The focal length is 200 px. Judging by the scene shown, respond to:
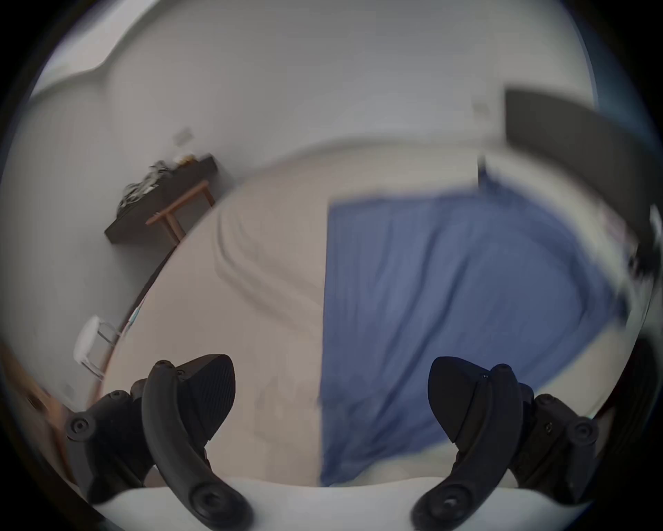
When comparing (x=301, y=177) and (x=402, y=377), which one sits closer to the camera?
(x=402, y=377)

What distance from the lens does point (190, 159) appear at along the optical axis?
38.46 inches

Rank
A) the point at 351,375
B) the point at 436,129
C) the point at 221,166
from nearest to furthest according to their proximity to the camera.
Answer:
the point at 351,375
the point at 436,129
the point at 221,166

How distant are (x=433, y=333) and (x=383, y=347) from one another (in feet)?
0.221

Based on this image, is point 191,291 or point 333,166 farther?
point 333,166

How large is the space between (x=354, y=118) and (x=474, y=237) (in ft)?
3.743

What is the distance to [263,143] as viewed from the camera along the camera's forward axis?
1115 mm

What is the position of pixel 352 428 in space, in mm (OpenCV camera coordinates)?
(22, 170, 158)

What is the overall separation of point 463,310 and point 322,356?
20.1 centimetres

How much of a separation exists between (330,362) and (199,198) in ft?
4.317

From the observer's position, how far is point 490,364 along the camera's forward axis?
16.6cm

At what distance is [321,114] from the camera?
3.298 ft

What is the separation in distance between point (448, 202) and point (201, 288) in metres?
0.619

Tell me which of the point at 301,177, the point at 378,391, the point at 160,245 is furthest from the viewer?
the point at 160,245

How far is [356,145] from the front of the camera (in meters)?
1.110

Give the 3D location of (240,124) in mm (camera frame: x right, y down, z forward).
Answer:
(-617, -960, 1004)

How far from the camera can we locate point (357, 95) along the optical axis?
913 mm

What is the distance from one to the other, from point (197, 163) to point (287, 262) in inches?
47.62

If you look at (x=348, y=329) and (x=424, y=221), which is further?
(x=424, y=221)

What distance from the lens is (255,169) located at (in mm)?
1238

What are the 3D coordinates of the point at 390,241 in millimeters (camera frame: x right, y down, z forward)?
(110, -48, 360)

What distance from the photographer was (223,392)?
0.070 meters

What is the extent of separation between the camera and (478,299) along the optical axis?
23.2 cm
